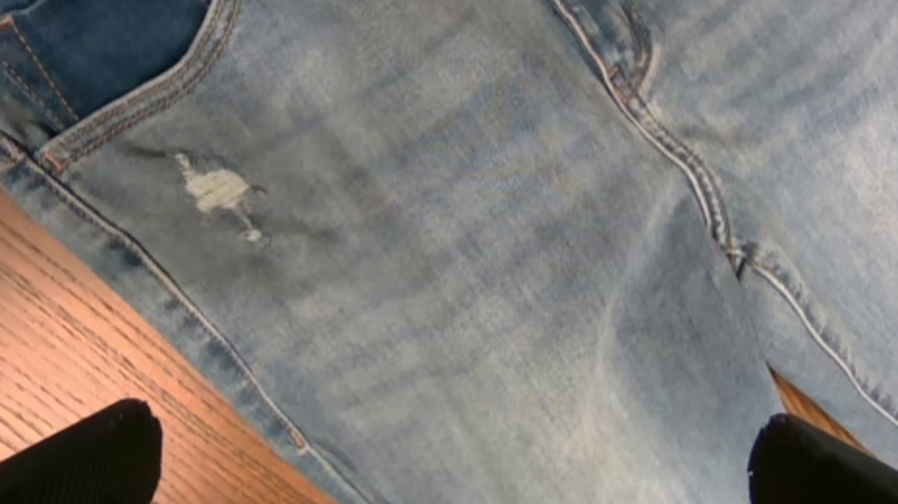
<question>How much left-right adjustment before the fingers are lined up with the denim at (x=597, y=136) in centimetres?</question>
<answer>6.0cm to the right.</answer>
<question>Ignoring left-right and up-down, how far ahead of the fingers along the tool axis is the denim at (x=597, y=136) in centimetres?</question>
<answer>18.7cm.</answer>
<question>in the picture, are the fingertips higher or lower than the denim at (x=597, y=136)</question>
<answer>Lower.</answer>
